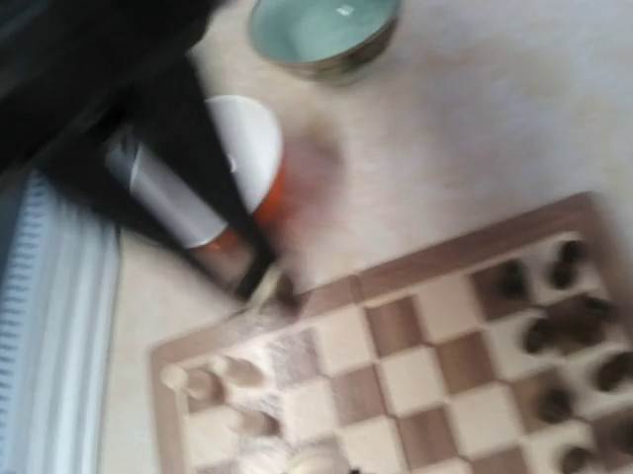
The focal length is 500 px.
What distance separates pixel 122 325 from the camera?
0.362 m

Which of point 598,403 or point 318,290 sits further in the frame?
point 318,290

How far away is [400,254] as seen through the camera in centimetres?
31.2

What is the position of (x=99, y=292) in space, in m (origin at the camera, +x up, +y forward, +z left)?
(-0.044, 0.382, 0.169)

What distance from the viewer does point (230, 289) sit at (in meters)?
0.148

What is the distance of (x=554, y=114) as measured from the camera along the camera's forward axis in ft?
1.030

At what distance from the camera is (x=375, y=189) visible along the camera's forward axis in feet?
1.107

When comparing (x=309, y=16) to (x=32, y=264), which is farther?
(x=32, y=264)

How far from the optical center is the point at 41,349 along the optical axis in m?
0.377

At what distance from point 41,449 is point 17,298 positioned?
14.2 centimetres

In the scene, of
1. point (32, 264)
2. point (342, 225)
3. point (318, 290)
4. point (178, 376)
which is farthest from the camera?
point (32, 264)

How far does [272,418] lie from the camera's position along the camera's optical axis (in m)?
0.268

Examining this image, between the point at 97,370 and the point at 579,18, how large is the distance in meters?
0.449

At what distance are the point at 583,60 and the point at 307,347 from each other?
0.274 metres

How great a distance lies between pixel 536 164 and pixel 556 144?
2.0 centimetres

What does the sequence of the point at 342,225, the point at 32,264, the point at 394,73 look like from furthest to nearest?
the point at 32,264 → the point at 394,73 → the point at 342,225

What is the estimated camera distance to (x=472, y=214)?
1.004 feet

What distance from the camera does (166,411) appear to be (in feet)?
0.959

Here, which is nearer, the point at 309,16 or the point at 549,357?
the point at 549,357

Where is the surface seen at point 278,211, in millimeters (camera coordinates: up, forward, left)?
(18, 357, 24)

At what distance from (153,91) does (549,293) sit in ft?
0.711

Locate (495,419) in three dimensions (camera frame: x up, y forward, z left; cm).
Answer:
(-8.9, 23.1, -9.0)

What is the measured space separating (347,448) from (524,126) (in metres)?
0.231
